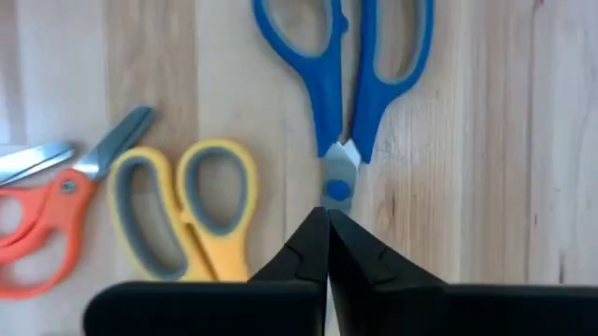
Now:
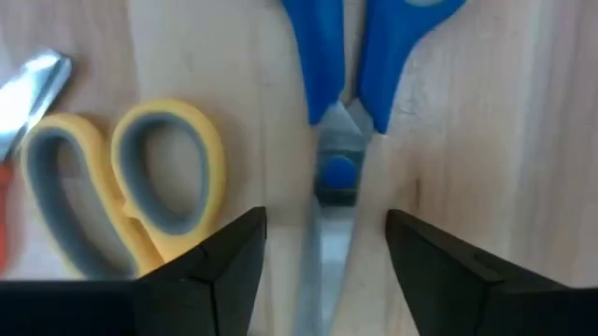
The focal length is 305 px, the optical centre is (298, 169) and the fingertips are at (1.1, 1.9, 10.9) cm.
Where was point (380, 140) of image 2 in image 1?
[366, 169]
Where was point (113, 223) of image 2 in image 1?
[174, 227]
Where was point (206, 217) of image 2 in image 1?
[244, 223]
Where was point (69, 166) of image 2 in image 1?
[141, 185]
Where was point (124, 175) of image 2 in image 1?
[184, 191]
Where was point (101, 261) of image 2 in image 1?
[155, 258]
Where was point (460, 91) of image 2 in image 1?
[418, 137]
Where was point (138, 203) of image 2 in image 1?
[194, 213]
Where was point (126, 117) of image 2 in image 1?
[190, 150]
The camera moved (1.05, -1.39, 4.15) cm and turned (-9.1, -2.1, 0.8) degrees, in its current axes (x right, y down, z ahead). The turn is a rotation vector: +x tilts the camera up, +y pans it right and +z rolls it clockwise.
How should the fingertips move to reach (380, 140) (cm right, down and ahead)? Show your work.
Same point in image 1: (366, 169)
Lens distortion: small
Without the rotation = (366, 169) rotated by (9.1, 2.1, -0.8) degrees = (378, 119)
Disparity in y = 119 - 140 = -21 px
Pixels from centre = 119 - 169 = -50 px
Depth = (focal length × move down - pixels from centre × move ahead) / disparity = (305 × (-1.39) - (-50) × 4.15) / (-21) = (-423.95 - (-207.5)) / (-21) = -216.45 / (-21) = 10.3 cm
Right of the camera = (x - centre x) × depth / focal length = (380 - 298) × 10.3 / 305 = 2.8 cm
Down from the camera = (y - centre y) × depth / focal length = (140 - 169) × 10.3 / 305 = -1.0 cm
Offset = (right, down, depth) - fingertips = (2.8, -1.0, 10.3) - (1.1, 1.9, 10.9) = (1.7, -2.9, -0.6) cm
Would the fingertips close on that exact spot? no
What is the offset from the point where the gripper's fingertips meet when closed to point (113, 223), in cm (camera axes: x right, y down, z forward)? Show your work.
Same point in image 1: (174, 227)
Lens distortion: small
Without the rotation = (174, 227) rotated by (9.1, 2.1, -0.8) degrees = (189, 179)
Disparity in x = 189 - 113 = 76 px
Pixels from centre = 189 - 298 = -109 px
Depth = (focal length × move right - pixels from centre × move ahead) / disparity = (305 × 1.05 - (-109) × 4.15) / 76 = (320.25 - (-452.35)) / 76 = 772.6 / 76 = 10.2 cm
Right of the camera = (x - centre x) × depth / focal length = (113 - 298) × 10.2 / 305 = -6.2 cm
Down from the camera = (y - centre y) × depth / focal length = (223 - 169) × 10.2 / 305 = 1.8 cm
Offset = (right, down, depth) - fingertips = (-6.2, 1.8, 10.2) - (1.1, 1.9, 10.9) = (-7.3, -0.1, -0.7) cm
Would the fingertips close on that exact spot? no
